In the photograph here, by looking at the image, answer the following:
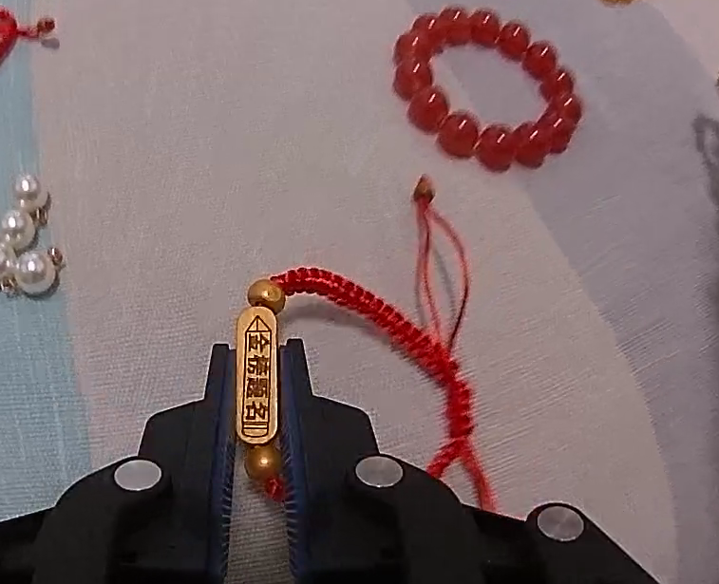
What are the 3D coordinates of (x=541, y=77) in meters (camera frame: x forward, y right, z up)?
(0.212, 0.074, 0.081)

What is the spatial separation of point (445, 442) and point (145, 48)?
16.3 cm

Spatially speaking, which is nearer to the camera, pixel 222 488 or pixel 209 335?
pixel 222 488

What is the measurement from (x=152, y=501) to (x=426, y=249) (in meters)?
0.114

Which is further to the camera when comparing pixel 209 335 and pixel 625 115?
pixel 625 115

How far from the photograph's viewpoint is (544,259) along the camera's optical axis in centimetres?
17.5

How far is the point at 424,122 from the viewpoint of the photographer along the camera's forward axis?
0.189 m

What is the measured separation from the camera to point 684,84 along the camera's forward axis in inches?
9.17

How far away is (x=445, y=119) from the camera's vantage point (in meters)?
0.188

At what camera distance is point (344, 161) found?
178mm

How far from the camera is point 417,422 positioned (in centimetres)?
14.6

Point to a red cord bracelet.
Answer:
(258, 377)

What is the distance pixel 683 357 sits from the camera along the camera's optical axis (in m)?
0.168

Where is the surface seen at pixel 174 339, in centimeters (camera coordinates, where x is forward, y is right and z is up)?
(14.4, -4.7, -1.3)

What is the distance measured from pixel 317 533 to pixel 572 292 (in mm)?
123

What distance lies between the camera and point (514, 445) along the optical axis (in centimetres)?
14.7

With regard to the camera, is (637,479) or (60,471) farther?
(637,479)

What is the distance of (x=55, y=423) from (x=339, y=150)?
0.378 feet
